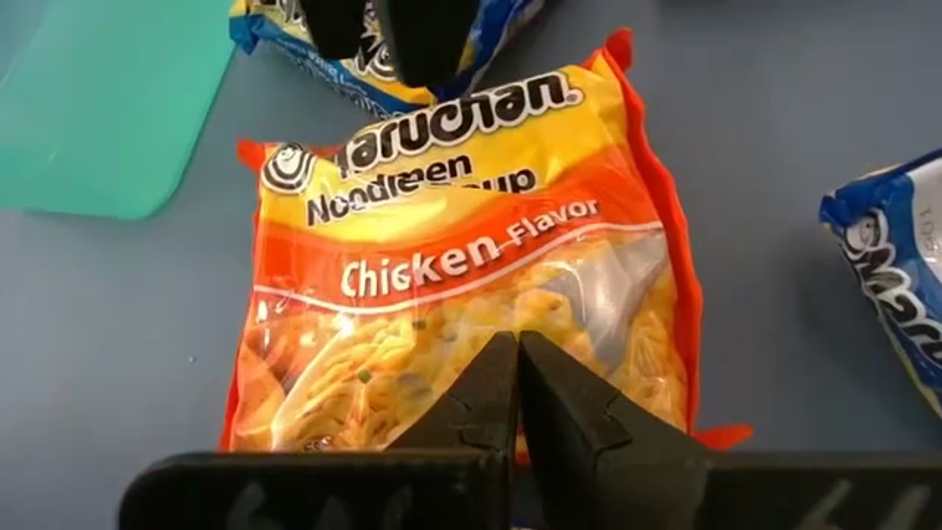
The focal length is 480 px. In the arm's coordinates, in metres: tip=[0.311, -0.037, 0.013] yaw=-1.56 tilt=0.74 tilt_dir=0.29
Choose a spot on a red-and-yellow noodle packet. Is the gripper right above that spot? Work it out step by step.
Red-and-yellow noodle packet: pixel (414, 259)
Spot straight below the gripper: (533, 367)
Error right in the picture ≈ -0.023 m
Error up in the picture ≈ 0.021 m
Picture right, in the arm's axes = (cos(yaw), sin(yaw)) = (cos(-1.56), sin(-1.56)) = (0.011, -1.000)
Picture up, in the arm's axes = (-sin(yaw), cos(yaw)) = (1.000, 0.011)
Move = error right × picture right + error up × picture up = -0.023 × (0.011, -1.000) + 0.021 × (1.000, 0.011) = (0.021, 0.023) m
Goal = tip + move = (0.311, -0.037) + (0.021, 0.023) = (0.332, -0.014) m
Distance to move = √(0.021² + 0.023²) = 0.031 m
Lined up (within 0.02 m)? 0.031 ≥ 0.02, so no
